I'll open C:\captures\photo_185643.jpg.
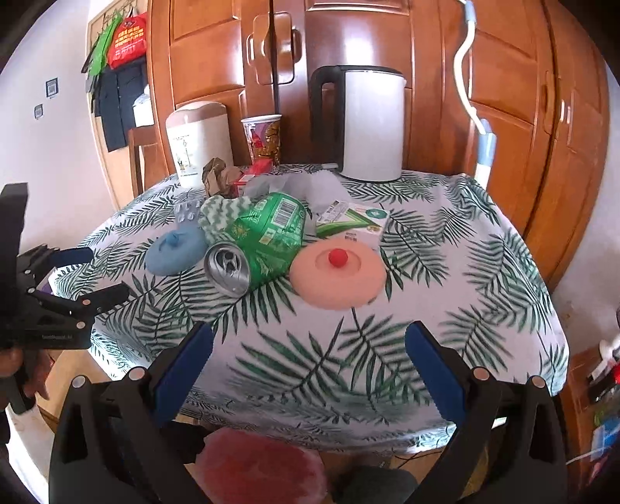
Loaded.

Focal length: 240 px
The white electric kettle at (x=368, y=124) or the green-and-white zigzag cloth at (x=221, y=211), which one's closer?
green-and-white zigzag cloth
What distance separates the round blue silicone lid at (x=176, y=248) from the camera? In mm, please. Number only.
270
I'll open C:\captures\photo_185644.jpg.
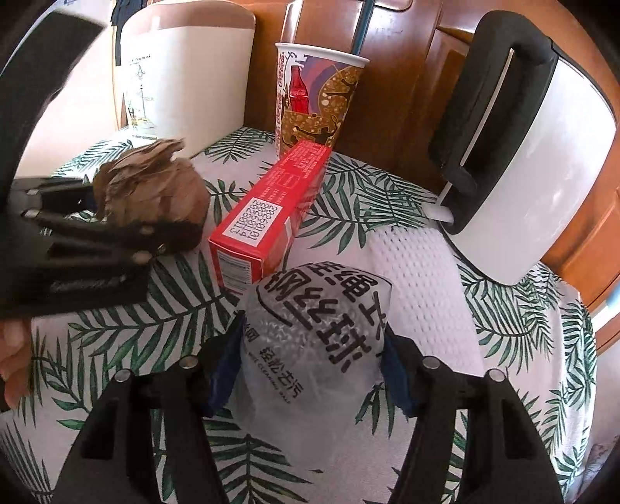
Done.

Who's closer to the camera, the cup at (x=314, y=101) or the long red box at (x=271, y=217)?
long red box
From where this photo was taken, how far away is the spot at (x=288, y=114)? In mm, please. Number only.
191
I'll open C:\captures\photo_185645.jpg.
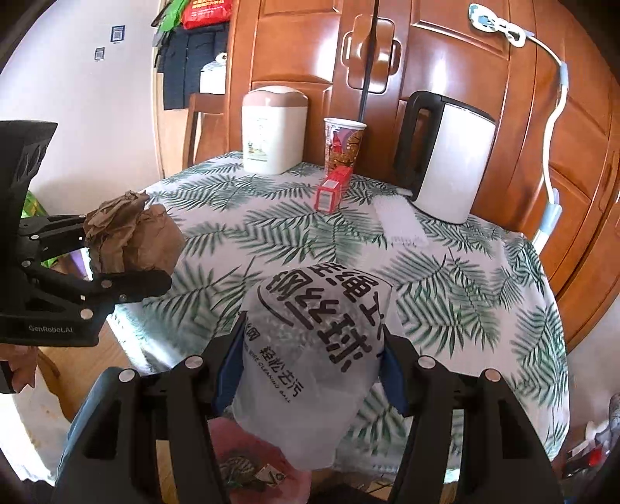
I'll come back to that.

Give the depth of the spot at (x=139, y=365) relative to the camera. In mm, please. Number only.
483
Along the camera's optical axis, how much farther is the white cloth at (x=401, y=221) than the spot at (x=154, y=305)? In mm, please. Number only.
134
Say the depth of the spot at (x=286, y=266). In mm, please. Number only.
266
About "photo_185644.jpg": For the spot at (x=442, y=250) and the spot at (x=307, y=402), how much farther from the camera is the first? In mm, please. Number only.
97
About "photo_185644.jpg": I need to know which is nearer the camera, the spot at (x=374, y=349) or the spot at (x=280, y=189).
spot at (x=374, y=349)
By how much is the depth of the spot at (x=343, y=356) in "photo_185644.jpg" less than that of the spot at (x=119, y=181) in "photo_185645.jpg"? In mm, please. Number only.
1342
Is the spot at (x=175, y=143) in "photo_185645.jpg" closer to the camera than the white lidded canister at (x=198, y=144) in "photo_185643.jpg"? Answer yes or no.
no
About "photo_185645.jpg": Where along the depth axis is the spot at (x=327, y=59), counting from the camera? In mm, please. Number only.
408
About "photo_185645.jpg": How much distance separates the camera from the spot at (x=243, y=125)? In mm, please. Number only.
428
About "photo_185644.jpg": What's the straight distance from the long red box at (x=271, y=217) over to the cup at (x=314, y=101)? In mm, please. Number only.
127
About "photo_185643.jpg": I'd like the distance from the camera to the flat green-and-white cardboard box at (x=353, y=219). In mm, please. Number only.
279
